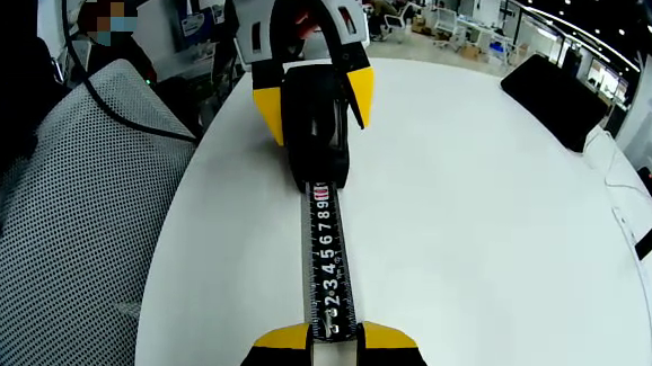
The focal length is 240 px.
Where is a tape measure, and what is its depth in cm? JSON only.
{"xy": [334, 322], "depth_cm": 11.8}
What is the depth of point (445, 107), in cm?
29.1
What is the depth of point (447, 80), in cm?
36.8
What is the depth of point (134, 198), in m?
0.17
